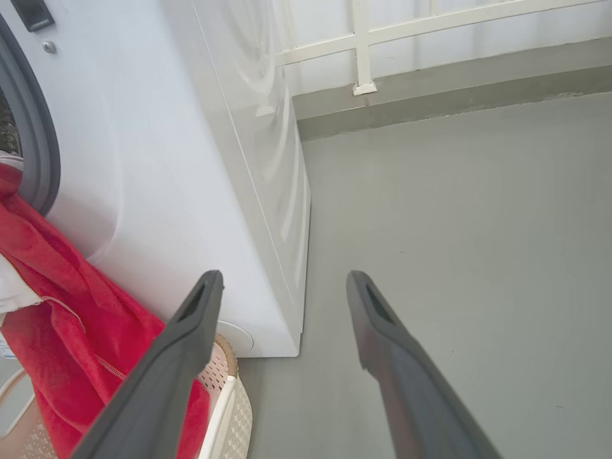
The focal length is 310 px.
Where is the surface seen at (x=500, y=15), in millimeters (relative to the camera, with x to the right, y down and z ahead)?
(513, -566, 909)

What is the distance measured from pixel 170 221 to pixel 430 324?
38.2cm

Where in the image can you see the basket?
[233,408]

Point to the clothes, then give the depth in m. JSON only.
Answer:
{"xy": [57, 287], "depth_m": 0.276}

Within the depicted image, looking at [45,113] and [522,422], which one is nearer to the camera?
[45,113]

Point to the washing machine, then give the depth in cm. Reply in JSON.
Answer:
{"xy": [173, 160], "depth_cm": 24.4}

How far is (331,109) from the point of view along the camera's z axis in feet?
3.21

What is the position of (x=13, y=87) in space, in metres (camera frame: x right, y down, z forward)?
(-0.217, -0.107, 0.218)

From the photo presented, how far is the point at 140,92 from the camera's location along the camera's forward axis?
0.21 m

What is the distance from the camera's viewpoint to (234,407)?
0.32m

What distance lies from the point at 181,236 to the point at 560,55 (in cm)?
113.3

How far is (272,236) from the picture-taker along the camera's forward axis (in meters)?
0.38

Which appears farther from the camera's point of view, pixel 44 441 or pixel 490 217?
pixel 490 217

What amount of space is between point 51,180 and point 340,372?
40.6 cm

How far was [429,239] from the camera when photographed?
60.4cm

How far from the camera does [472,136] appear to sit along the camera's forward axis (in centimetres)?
83.3

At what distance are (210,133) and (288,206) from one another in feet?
0.86

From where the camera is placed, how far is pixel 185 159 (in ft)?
0.80

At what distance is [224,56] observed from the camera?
10.99 inches

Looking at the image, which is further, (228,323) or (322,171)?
(322,171)
